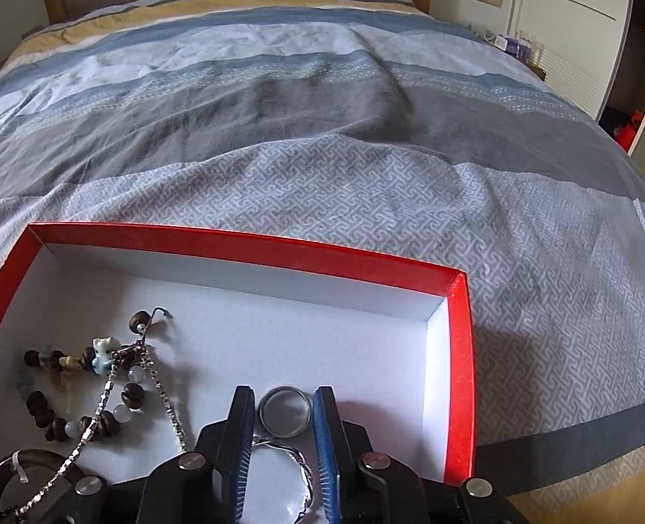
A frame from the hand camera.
Work out whether the spot at x=510, y=361 or the spot at x=484, y=133 is the more distant one.
Options: the spot at x=510, y=361 | the spot at x=484, y=133
the spot at x=484, y=133
Work out whether the spot at x=90, y=407 or the spot at x=456, y=175 is the more distant one.
Options: the spot at x=90, y=407 | the spot at x=456, y=175
the spot at x=456, y=175
Work out whether the spot at x=124, y=207 or the spot at x=237, y=398 is the more distant one.
Options: the spot at x=124, y=207 | the spot at x=237, y=398
the spot at x=124, y=207
What's the depth of the spot at x=227, y=258 in this frame?
Options: 13 cm | 27 cm
13 cm
